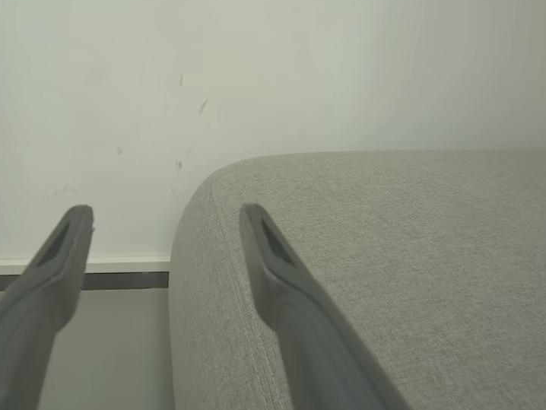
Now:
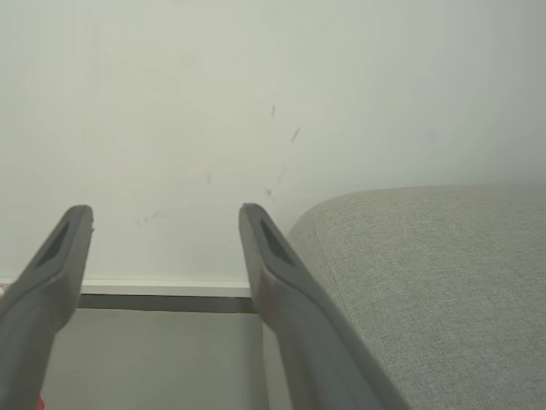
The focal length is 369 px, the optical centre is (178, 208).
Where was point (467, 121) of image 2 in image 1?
[359, 100]
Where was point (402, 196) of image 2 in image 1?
[296, 161]
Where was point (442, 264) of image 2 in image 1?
[323, 215]
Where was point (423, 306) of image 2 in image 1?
[303, 252]
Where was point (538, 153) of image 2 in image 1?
[419, 132]
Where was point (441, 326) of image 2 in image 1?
[317, 268]
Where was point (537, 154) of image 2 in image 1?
[418, 133]
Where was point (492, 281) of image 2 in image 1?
[364, 228]
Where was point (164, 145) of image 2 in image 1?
[72, 113]
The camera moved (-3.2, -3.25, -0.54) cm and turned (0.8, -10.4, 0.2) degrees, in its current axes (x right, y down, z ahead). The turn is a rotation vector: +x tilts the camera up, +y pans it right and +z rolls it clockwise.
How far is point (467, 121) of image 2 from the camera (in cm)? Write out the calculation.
Match in image 1: (359, 100)
Lens distortion: too large to triangulate
Depth ≈ 45.9 cm
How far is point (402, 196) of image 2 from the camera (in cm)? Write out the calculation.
Match in image 1: (296, 161)
Lens distortion: small
Without the rotation = (296, 161) rotated by (-0.8, 10.4, -0.2) degrees = (375, 162)
Parallax in y = 162 - 196 = -34 px
Pixels from centre = 162 - 208 = -46 px
Depth = (focal length * move down - pixels from centre * move ahead) / parallax = (369 * (-3.25) - (-46) * (-0.54)) / (-34) = (-1199.25 - 24.84) / (-34) = -1224.09 / (-34) = 36.0 cm
